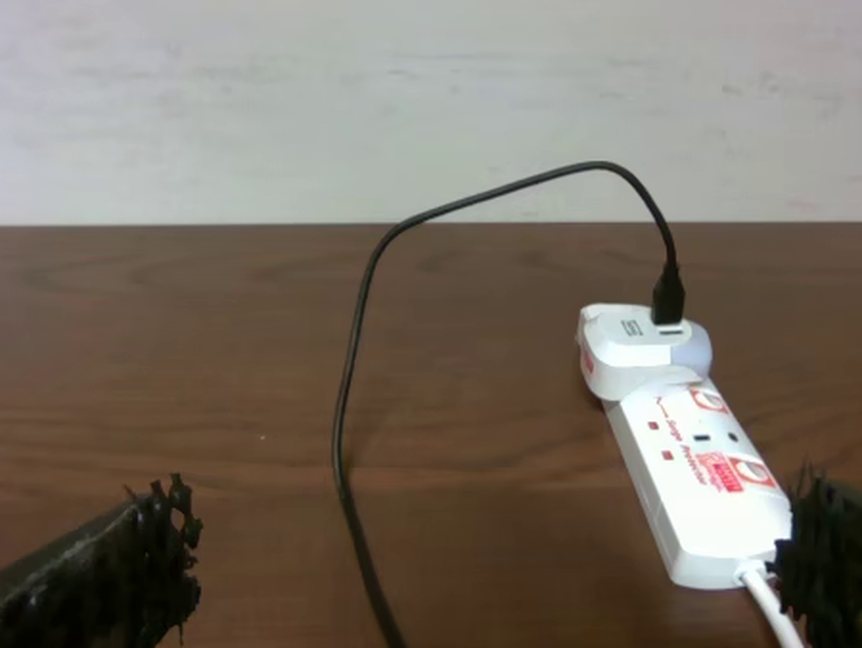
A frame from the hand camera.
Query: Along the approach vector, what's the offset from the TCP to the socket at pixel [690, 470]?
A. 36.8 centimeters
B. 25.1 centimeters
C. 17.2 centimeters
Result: C
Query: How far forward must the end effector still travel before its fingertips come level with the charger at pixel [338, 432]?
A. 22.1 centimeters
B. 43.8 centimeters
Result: A
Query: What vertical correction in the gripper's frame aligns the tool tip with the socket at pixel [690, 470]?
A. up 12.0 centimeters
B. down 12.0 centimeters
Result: B
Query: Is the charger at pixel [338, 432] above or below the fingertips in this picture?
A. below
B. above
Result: B
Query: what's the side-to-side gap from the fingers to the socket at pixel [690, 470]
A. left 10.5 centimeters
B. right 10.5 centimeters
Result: B
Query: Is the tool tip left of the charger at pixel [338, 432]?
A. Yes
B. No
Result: B
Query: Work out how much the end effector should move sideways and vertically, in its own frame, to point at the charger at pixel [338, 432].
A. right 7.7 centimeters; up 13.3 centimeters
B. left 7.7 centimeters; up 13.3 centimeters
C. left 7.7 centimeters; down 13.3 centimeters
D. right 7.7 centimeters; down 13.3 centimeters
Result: C
